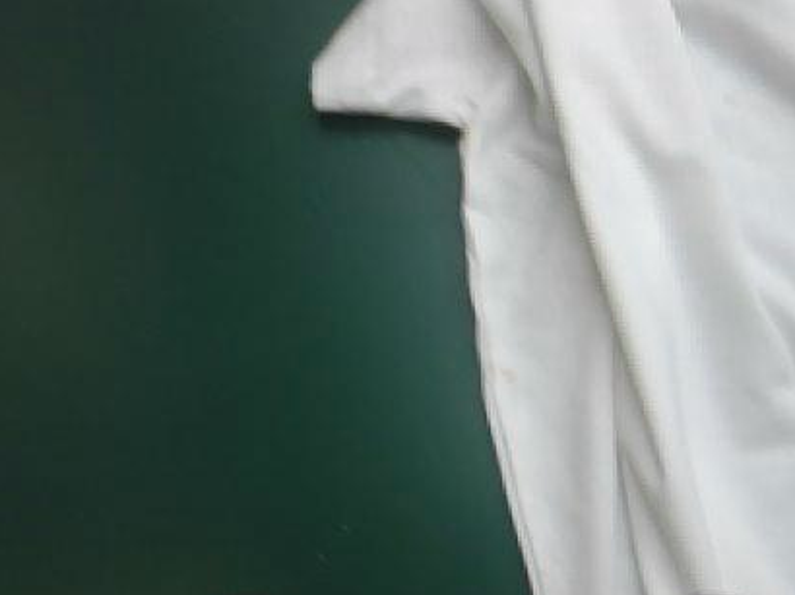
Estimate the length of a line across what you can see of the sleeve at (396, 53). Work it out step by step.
True size: about 6.6 cm
Opposite edges: (329, 46), (494, 65)
Size in the image = sqrt((494 - 329)^2 + (65 - 46)^2) = 166 px
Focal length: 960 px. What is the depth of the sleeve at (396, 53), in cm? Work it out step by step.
Distance from the camera = focal length * true size / size in the image = 960 * 6.6 / 166 = 38.2 cm
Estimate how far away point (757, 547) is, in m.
0.326
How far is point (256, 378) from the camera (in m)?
0.356
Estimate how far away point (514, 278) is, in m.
0.349
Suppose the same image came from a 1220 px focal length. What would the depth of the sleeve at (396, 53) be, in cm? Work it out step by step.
Distance from the camera = focal length * true size / size in the image = 1220 * 6.6 / 166 = 48.5 cm
